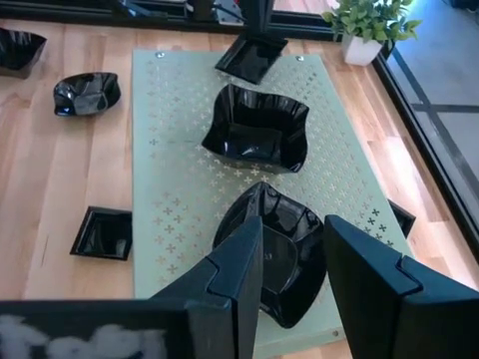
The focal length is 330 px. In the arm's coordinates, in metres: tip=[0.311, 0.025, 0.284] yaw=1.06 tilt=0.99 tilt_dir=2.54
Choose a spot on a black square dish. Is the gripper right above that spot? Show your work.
Black square dish: at (104, 237)
Where the gripper would land: (239, 355)
Gap right in the image ≈ -0.167 m
Gap up in the image ≈ 0.115 m
Image right, in the arm's axes = (cos(yaw), sin(yaw)) = (cos(1.06), sin(1.06)) = (0.489, 0.872)
Image up, in the arm's axes = (-sin(yaw), cos(yaw)) = (-0.872, 0.489)
Move = gap right · image right + gap up · image up = -0.167 · (0.489, 0.872) + 0.115 · (-0.872, 0.489) = (-0.182, -0.089) m
Target = tip + move = (0.311, 0.025) + (-0.182, -0.089) = (0.129, -0.064) m
Distance to move = √((-0.182)² + (-0.089)²) = 0.203 m
Lined up (within 0.02 m)? 0.203 ≥ 0.02, so no
